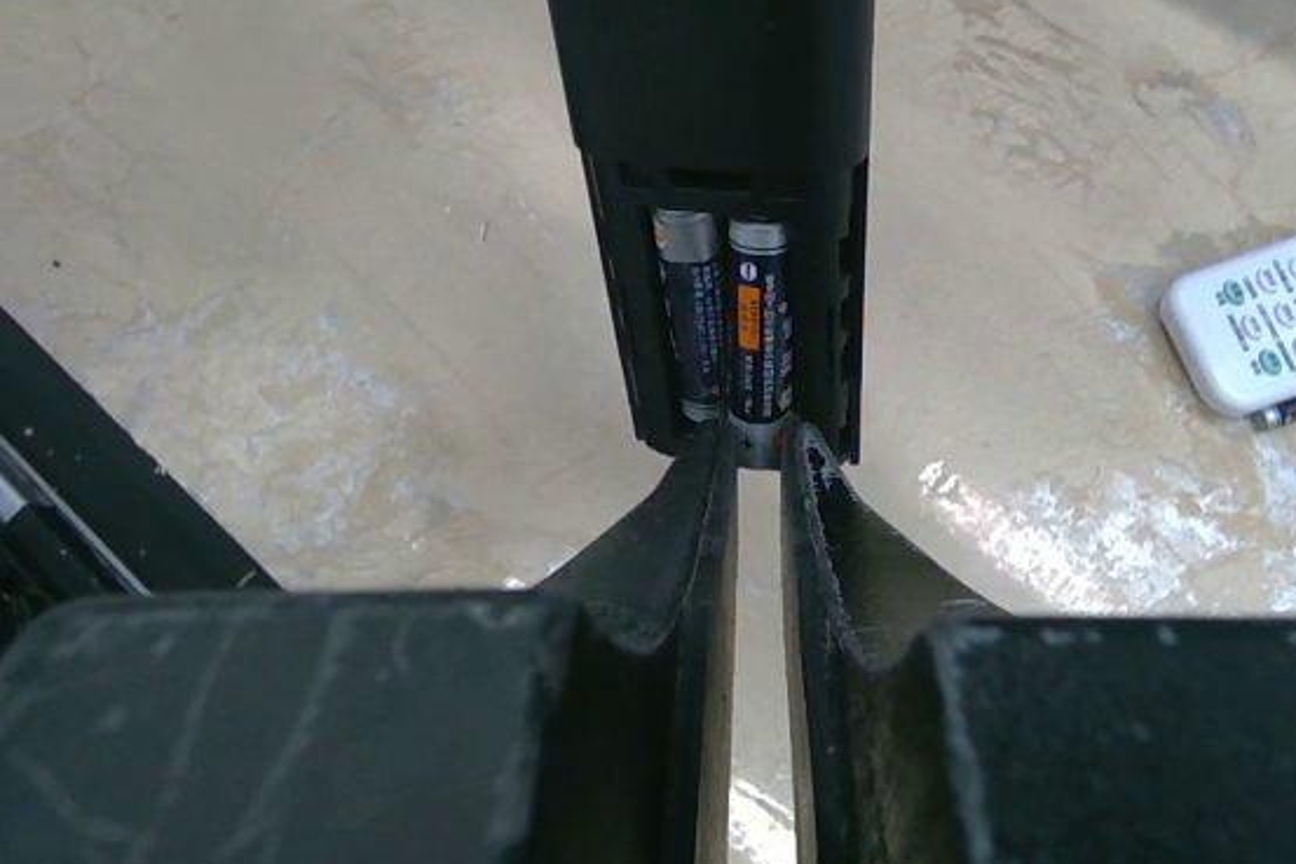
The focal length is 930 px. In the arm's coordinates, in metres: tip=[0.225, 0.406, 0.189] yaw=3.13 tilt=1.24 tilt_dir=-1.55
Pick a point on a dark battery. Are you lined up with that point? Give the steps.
Dark battery: at (758, 244)
Going straight down, the gripper lands at: (759, 441)
Offset right in the picture ≈ 0.005 m
Offset up in the picture ≈ 0.016 m
Picture right, in the arm's axes = (cos(yaw), sin(yaw)) = (cos(3.13), sin(3.13)) = (-1.000, 0.012)
Picture up, in the arm's axes = (-sin(yaw), cos(yaw)) = (-0.012, -1.000)
Move = offset right * picture right + offset up * picture up = 0.005 * (-1.000, 0.012) + 0.016 * (-0.012, -1.000) = (-0.005, -0.016) m
Goal = tip + move = (0.225, 0.406) + (-0.005, -0.016) = (0.220, 0.390) m
Distance to move = sqrt((-0.005)^2 + (-0.016)^2) = 0.017 m
Lined up (within 0.02 m)? 0.017 < 0.02, so yes
